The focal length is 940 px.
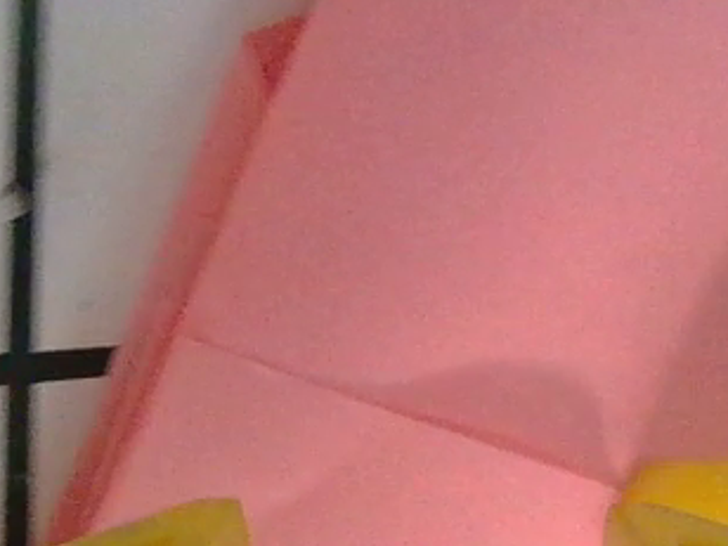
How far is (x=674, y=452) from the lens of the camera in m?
0.184

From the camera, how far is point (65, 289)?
0.124m

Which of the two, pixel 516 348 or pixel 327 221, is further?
pixel 516 348

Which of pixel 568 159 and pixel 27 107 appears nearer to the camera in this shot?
pixel 27 107

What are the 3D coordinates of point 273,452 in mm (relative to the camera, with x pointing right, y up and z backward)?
(-13, -26, -138)

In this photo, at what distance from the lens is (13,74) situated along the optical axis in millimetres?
118

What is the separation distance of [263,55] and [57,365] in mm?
53

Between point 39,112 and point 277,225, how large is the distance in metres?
0.037

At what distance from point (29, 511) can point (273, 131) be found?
6.0 centimetres

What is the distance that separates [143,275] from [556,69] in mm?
83

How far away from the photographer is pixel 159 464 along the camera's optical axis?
0.129m

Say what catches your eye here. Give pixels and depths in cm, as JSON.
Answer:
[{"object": "paper", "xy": [509, 180], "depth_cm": 16.1}]

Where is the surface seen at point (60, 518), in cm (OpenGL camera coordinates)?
(-3.9, -3.2, -12.6)

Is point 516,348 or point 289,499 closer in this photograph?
point 289,499

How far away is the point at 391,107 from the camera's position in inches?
5.80

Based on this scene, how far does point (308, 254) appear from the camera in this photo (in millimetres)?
141

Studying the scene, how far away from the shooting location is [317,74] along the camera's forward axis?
5.52 inches

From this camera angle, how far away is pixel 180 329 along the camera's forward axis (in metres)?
0.130
